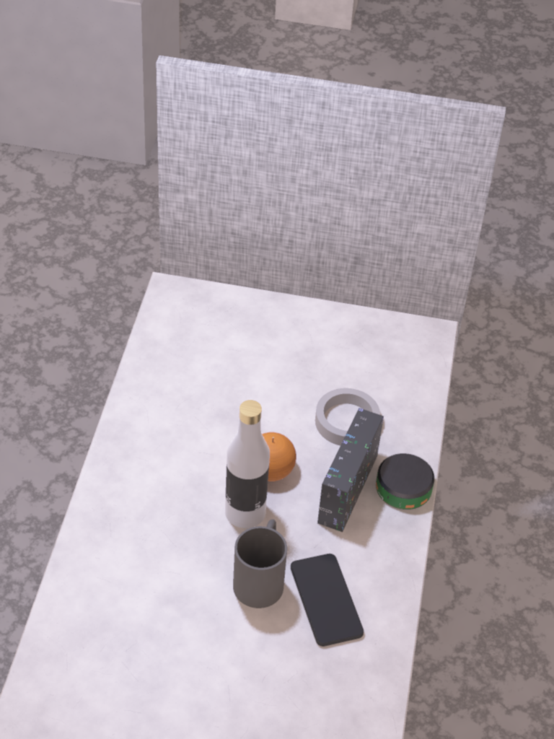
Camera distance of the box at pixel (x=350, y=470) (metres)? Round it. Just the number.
1.9
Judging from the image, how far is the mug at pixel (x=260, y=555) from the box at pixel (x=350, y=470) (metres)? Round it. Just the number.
0.2
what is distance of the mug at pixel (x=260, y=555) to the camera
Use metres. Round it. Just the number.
1.9
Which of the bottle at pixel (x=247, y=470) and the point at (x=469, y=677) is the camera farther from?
point at (x=469, y=677)
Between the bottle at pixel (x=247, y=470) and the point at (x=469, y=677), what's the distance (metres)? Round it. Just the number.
1.1
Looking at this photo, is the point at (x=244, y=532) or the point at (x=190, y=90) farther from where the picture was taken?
point at (x=190, y=90)
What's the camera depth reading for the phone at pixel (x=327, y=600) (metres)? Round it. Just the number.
1.9
